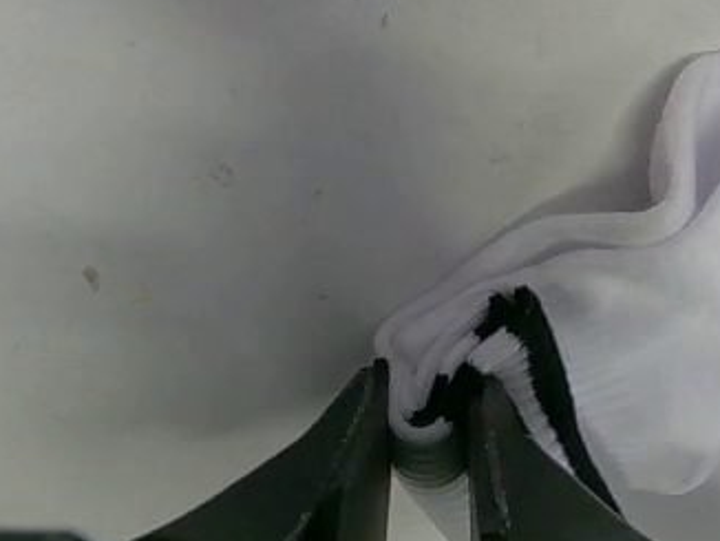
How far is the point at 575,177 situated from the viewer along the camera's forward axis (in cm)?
14.7

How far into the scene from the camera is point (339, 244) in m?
0.140

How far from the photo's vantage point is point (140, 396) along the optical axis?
0.146 meters

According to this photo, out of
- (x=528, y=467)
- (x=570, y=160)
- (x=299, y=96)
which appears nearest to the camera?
(x=528, y=467)

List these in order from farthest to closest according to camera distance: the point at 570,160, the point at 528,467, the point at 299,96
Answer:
the point at 570,160
the point at 299,96
the point at 528,467

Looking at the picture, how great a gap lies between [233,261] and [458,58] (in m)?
0.046

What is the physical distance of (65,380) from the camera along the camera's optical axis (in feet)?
0.460

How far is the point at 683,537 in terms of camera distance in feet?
0.767

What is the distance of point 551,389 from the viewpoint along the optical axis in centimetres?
16.3

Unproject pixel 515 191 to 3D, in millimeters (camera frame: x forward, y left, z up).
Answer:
(145, -26, 13)

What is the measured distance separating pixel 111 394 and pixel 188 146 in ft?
0.149

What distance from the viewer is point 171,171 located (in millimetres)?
125

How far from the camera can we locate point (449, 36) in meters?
0.125

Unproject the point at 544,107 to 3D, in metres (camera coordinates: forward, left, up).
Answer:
(0.136, -0.030, 0.026)

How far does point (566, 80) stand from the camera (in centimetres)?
13.4

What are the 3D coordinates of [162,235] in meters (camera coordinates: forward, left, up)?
(0.130, 0.028, 0.005)

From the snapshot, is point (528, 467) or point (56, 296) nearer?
point (528, 467)

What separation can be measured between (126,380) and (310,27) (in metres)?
0.064

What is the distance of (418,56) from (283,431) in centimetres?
7.4

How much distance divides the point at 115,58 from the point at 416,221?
0.053 meters

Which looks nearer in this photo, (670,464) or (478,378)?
(478,378)

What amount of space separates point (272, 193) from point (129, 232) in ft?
0.069
